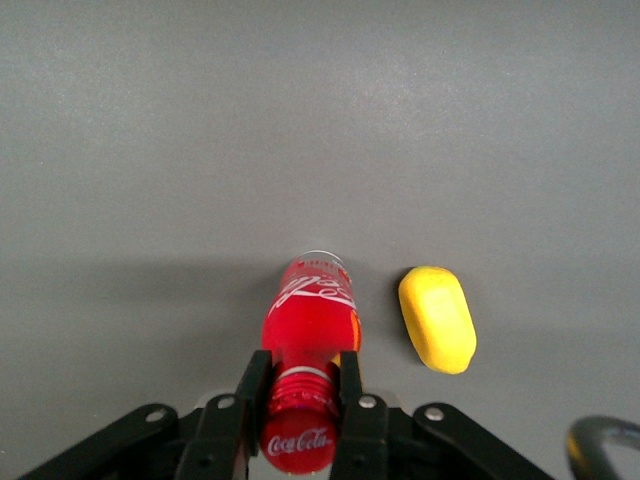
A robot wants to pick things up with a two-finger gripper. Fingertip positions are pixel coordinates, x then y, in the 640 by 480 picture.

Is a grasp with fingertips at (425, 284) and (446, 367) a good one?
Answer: No

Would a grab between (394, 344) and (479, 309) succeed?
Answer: Yes

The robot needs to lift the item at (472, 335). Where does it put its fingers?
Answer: [[391, 326], [472, 302]]

